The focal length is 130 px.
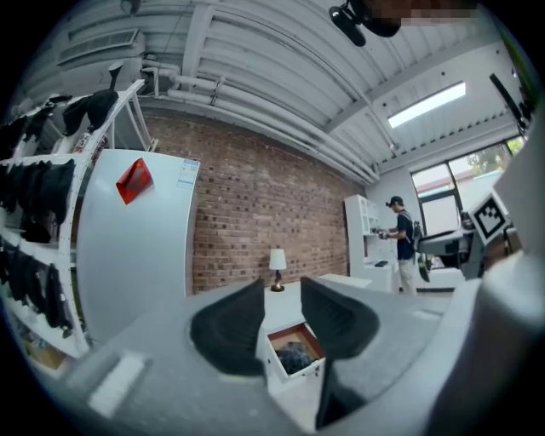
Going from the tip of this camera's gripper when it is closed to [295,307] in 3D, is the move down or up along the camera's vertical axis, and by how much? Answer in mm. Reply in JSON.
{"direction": "down", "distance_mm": 559}

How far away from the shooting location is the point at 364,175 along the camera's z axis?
7.350 ft

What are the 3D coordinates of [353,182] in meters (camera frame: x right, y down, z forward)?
(1.615, -0.682, 2.488)

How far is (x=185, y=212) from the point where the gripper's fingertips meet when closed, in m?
0.493

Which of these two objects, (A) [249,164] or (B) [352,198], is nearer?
(A) [249,164]

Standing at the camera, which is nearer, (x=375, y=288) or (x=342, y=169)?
(x=375, y=288)

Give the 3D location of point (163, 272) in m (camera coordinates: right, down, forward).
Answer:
(-0.414, 0.212, 0.350)

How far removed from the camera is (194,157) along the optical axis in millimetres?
1012

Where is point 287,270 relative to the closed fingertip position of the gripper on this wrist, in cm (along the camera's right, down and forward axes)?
(8.7, 53.8, 117.8)

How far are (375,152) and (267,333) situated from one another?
313.6cm

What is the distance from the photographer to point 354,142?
1.899 meters

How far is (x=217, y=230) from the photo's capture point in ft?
3.352

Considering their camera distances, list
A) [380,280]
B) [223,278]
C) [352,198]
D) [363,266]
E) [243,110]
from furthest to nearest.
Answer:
[352,198], [363,266], [380,280], [243,110], [223,278]

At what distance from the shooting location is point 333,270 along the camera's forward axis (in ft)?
5.415

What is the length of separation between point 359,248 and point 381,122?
1.994m

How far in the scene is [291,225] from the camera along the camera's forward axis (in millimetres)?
1427

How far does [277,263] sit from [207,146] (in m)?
1.292

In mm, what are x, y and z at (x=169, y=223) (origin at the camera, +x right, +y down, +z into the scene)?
(-406, 34, 393)

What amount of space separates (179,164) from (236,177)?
30.38 inches

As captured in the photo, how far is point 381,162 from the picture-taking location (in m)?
2.338

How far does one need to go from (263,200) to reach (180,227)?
93.5 centimetres

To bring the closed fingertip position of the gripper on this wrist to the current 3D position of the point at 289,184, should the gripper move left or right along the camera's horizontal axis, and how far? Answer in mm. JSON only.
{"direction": "right", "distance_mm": 121}

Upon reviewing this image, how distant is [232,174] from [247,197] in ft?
0.884

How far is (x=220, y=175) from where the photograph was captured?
1.121 meters

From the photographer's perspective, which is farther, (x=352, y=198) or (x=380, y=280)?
(x=352, y=198)

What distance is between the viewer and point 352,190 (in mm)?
2361

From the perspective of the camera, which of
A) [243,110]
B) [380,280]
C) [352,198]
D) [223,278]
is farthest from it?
[352,198]
